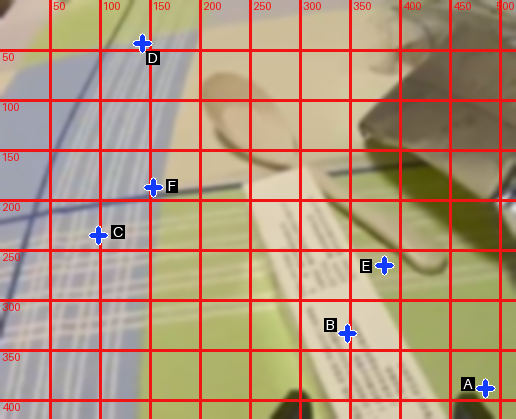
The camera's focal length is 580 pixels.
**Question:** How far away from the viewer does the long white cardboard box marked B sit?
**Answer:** 148 mm

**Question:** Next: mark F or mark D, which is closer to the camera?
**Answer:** mark F

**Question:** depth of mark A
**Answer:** 176 mm

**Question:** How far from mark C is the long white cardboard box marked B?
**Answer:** 154 mm

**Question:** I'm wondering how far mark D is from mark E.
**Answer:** 261 mm

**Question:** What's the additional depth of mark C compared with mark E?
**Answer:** 41 mm

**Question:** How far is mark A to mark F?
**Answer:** 179 mm

